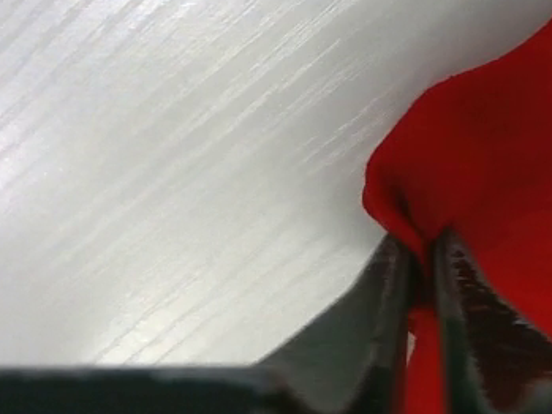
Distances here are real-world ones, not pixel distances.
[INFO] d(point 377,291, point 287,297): 5.8cm
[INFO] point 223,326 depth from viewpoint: 16.9cm
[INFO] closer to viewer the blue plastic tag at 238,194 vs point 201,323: no blue plastic tag in this image
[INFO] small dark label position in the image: not in the image
